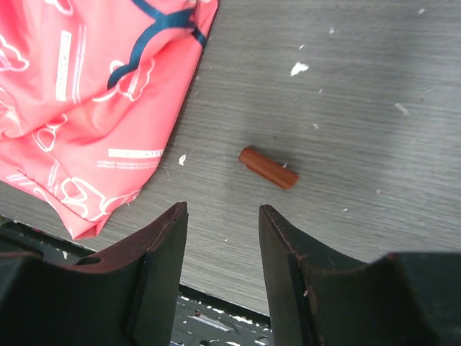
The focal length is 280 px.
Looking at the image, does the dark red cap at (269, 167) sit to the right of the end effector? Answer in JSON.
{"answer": true}
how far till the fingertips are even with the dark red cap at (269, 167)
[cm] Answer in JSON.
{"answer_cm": 4.4}
